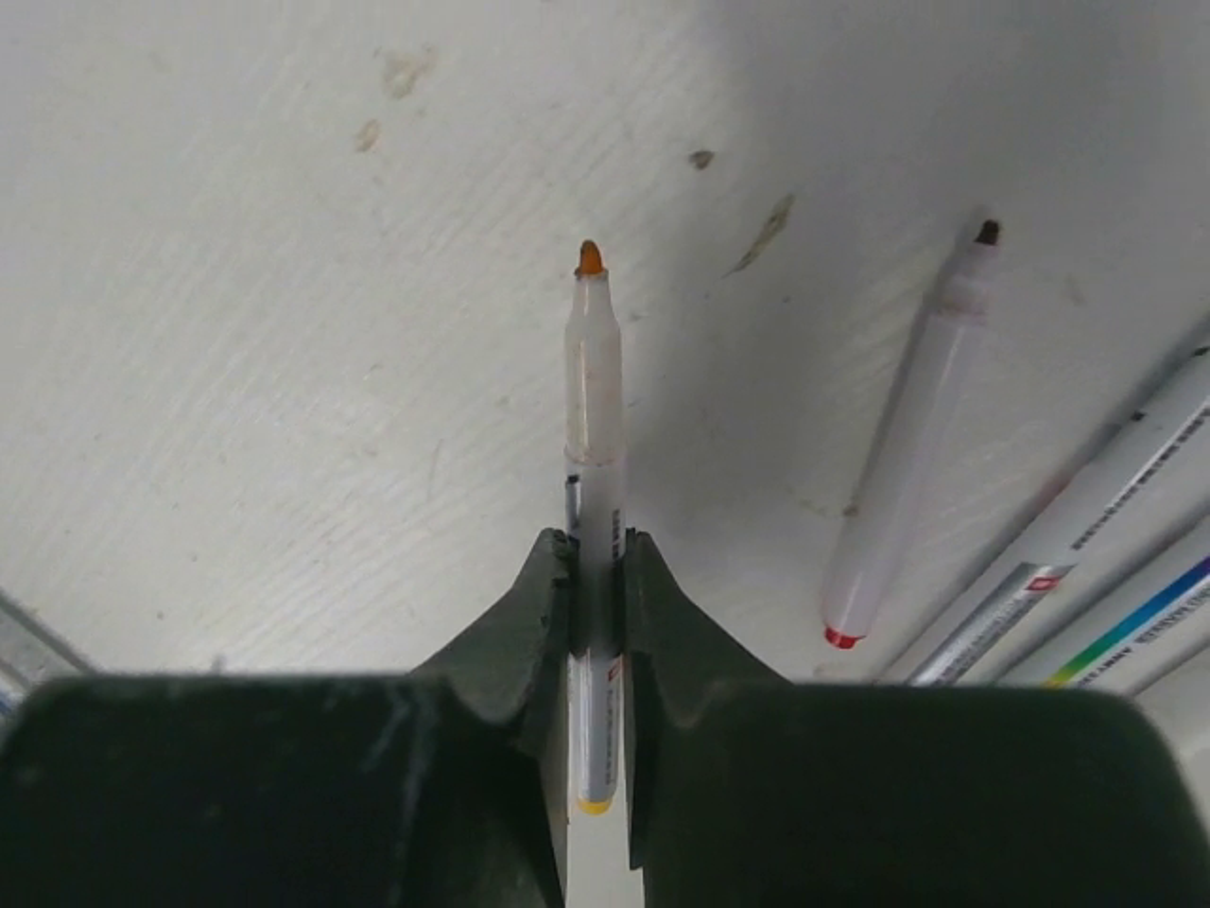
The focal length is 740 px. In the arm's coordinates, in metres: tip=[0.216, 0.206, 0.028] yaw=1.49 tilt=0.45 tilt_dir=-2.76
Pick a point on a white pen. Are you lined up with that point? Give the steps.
White pen: at (594, 331)
Spot straight below the gripper: (611, 519)
Gap right in the picture ≈ 0.003 m
Gap up in the picture ≈ 0.050 m
Picture right, in the arm's axes = (cos(yaw), sin(yaw)) = (cos(1.49), sin(1.49)) = (0.081, 0.997)
Picture up, in the arm's axes = (-sin(yaw), cos(yaw)) = (-0.997, 0.081)
Move = gap right * picture right + gap up * picture up = 0.003 * (0.081, 0.997) + 0.050 * (-0.997, 0.081) = (-0.050, 0.007) m
Target = tip + move = (0.216, 0.206) + (-0.050, 0.007) = (0.166, 0.213) m
Length of the move = sqrt((-0.050)^2 + 0.007^2) = 0.050 m
Lined up (within 0.02 m)? 0.050 >= 0.02, so no
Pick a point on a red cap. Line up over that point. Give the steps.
Red cap: at (842, 642)
Spot straight below the gripper: (611, 519)
Gap right in the picture ≈ 0.051 m
Gap up in the picture ≈ -0.019 m
Picture right, in the arm's axes = (cos(yaw), sin(yaw)) = (cos(1.49), sin(1.49)) = (0.081, 0.997)
Picture up, in the arm's axes = (-sin(yaw), cos(yaw)) = (-0.997, 0.081)
Move = gap right * picture right + gap up * picture up = 0.051 * (0.081, 0.997) + (-0.019) * (-0.997, 0.081) = (0.023, 0.049) m
Target = tip + move = (0.216, 0.206) + (0.023, 0.049) = (0.239, 0.255) m
Length of the move = sqrt(0.023^2 + 0.049^2) = 0.054 m
Lined up before moving (within 0.02 m)? 0.054 >= 0.02, so no
